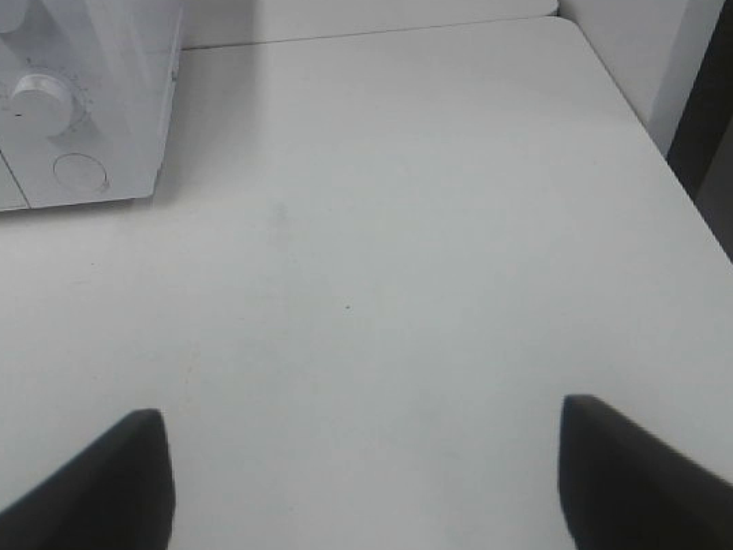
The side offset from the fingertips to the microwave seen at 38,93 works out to 18.8cm to the left.
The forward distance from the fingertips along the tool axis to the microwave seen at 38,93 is 34.0cm.
